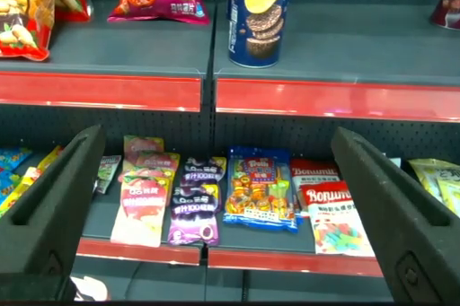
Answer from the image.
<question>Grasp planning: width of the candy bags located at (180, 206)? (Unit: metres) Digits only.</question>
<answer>0.12</answer>
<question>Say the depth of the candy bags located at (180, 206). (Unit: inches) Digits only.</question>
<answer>27</answer>
